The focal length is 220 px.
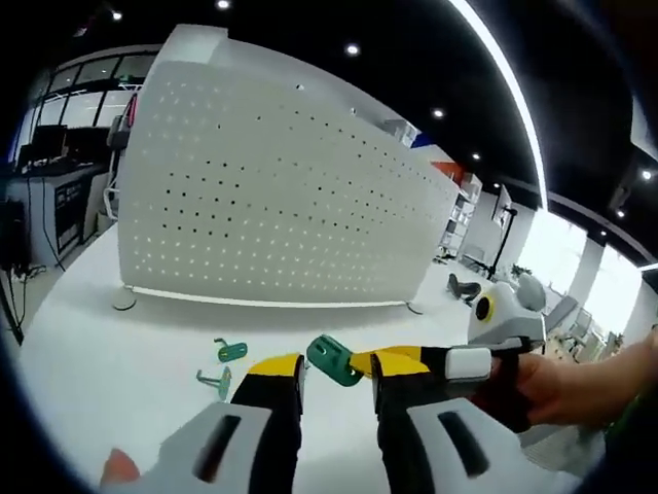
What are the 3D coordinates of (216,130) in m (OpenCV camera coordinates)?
(-0.162, -0.166, 0.231)

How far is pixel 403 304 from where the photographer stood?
596mm

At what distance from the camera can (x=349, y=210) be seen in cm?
38.4

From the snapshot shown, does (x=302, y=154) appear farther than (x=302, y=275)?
No

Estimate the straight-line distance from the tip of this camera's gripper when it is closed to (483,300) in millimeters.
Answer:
151

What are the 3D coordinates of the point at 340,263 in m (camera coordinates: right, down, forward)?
(0.012, 0.024, 0.427)

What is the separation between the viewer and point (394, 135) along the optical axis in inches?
97.14

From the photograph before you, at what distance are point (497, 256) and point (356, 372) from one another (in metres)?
2.213

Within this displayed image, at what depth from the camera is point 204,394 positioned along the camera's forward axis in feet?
0.565

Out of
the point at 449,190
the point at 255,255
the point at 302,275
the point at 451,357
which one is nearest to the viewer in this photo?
the point at 451,357

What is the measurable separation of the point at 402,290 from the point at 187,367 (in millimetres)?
527

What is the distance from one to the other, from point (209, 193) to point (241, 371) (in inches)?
9.63

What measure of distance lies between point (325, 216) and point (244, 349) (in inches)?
9.71

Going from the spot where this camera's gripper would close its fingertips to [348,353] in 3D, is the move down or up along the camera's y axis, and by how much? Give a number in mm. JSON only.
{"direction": "down", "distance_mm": 21}

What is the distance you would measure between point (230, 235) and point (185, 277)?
0.108 metres

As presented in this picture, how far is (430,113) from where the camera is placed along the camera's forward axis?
9.315ft

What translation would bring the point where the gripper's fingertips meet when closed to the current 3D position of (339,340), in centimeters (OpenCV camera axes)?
(1.2, 10.6, 24.0)

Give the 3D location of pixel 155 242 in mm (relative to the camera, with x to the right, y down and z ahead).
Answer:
(-272, -15, 247)

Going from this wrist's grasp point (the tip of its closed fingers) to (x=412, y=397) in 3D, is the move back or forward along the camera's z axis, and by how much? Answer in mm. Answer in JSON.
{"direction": "back", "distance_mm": 61}

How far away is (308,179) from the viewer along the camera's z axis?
0.327 meters

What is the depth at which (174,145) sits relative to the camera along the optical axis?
21.0 centimetres

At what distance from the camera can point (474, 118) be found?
242.5 centimetres

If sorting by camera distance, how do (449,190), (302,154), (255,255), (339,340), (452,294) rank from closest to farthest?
1. (302,154)
2. (255,255)
3. (339,340)
4. (449,190)
5. (452,294)

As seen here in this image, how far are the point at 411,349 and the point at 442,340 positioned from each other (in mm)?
426

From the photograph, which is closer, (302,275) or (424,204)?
(302,275)

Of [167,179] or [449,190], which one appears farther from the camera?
[449,190]

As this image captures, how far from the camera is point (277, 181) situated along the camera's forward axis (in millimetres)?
305
